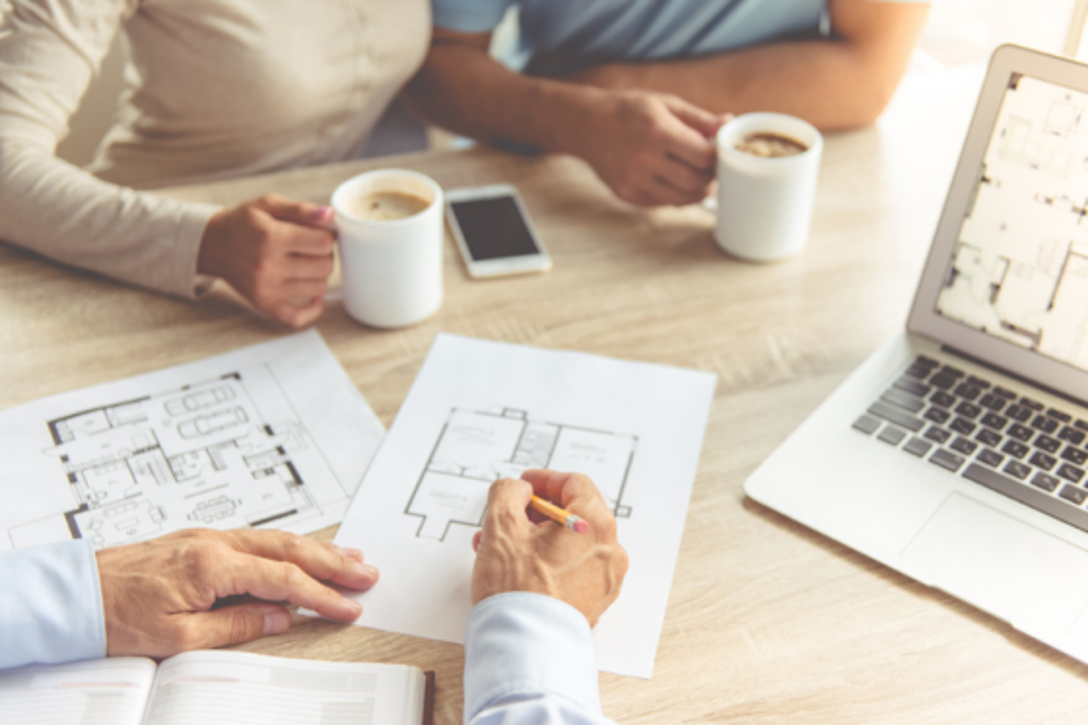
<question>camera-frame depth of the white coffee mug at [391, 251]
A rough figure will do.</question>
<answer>34 inches</answer>
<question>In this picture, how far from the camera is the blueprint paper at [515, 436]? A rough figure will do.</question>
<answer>32 inches</answer>
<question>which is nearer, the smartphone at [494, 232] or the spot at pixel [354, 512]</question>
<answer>the spot at pixel [354, 512]</answer>
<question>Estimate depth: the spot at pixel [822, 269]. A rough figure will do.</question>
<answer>38 inches</answer>
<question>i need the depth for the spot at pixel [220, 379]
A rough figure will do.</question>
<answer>33 inches</answer>
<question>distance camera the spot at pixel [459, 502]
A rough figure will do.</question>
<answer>30 inches</answer>
